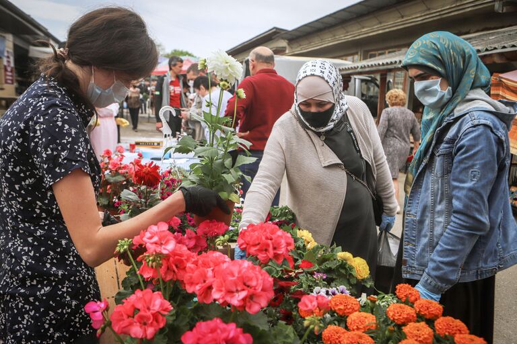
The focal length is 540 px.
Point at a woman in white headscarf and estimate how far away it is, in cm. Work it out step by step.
Location: (326, 166)
Edge pixels: (306, 64), (373, 273)
Apparent size = sqrt((373 - 306)^2 + (273 - 64)^2) = 219 px
Actual size ≈ 84.4 cm
Distance = focal length * actual size / apparent size = 540 * 84.4 / 219 = 208.1 cm
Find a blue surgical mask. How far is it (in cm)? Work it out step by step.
Location: (107, 93)
Edge pixels: (86, 93), (128, 91)
Apparent size = sqrt((128 - 86)^2 + (93 - 91)^2) = 42 px
Actual size ≈ 12.0 cm
Distance = focal length * actual size / apparent size = 540 * 12.0 / 42 = 154.3 cm
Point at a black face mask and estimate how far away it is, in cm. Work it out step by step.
Location: (317, 117)
Edge pixels: (303, 118), (331, 115)
Apparent size = sqrt((331 - 303)^2 + (118 - 115)^2) = 28 px
Actual size ≈ 10.5 cm
Distance = focal length * actual size / apparent size = 540 * 10.5 / 28 = 202.5 cm
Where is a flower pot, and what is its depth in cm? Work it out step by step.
Location: (217, 215)
Edge pixels: (194, 221), (233, 210)
Apparent size = sqrt((233 - 194)^2 + (221 - 210)^2) = 41 px
Actual size ≈ 11.9 cm
Distance = focal length * actual size / apparent size = 540 * 11.9 / 41 = 156.7 cm
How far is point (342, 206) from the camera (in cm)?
207.6
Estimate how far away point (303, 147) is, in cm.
206.1
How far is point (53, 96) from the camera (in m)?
1.38
